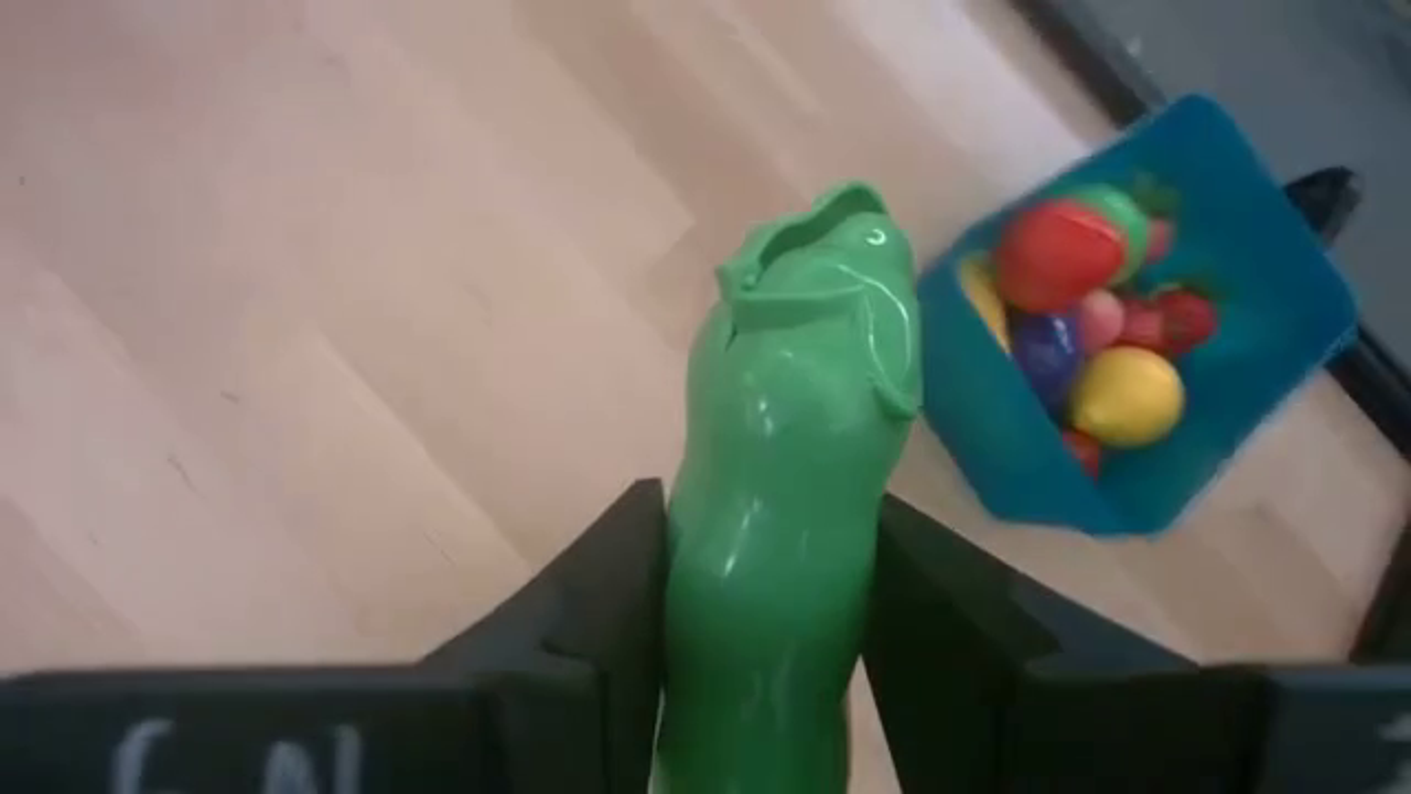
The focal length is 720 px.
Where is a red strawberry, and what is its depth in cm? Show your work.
Position in the image: (1187, 309)
Opposite edges: (1181, 290), (1194, 346)
Apparent size = √((1194 − 1181)² + (346 − 290)²) = 57 px
Actual size ≈ 2.8 cm
Distance from the camera = focal length × actual size / apparent size = 720 × 2.8 / 57 = 35.4 cm
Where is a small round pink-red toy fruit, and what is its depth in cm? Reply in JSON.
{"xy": [1099, 309], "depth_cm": 29.9}
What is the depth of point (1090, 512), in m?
0.263
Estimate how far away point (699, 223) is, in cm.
30.5
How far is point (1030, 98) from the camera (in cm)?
37.9
